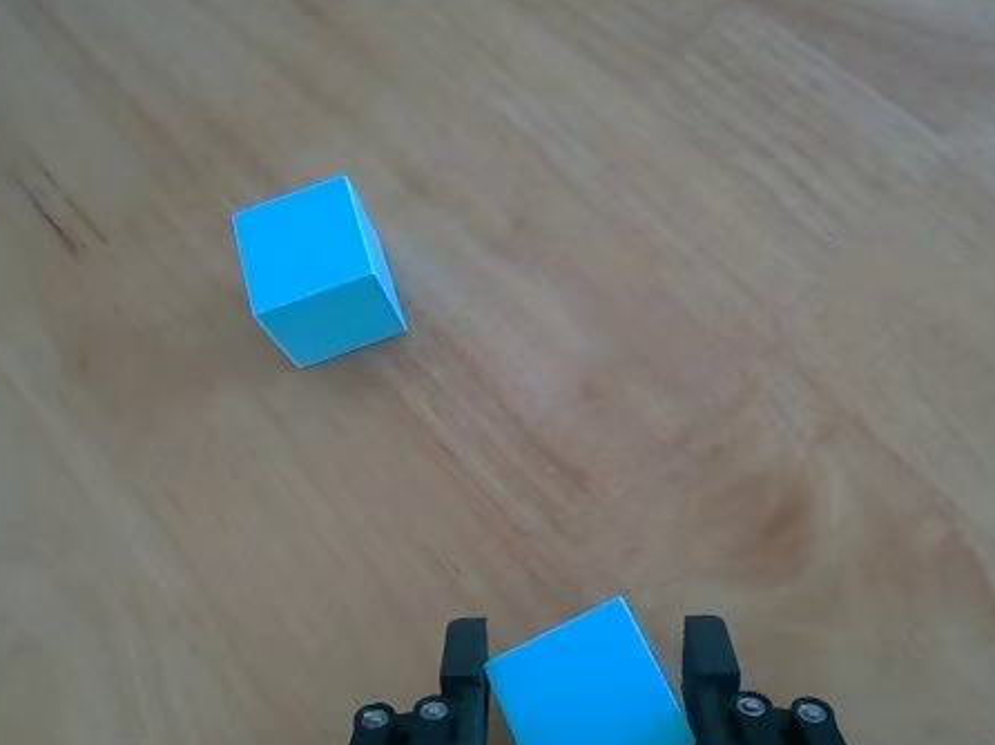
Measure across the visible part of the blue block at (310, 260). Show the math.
Real size ≈ 4.1 cm
Endpoints: (287, 196), (343, 353)
Size in pixels = √((343 − 287)² + (353 − 196)²) = 167 px
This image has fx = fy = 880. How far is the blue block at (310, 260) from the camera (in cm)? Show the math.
Distance from the camera = focal length × real size / size in pixels = 880 × 4.1 / 167 = 21.6 cm
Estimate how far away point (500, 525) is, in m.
0.21
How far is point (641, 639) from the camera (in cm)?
16.6
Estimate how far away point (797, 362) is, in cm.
21.2
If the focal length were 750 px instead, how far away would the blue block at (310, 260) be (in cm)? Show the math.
Distance from the camera = focal length × real size / size in pixels = 750 × 4.1 / 167 = 18.4 cm
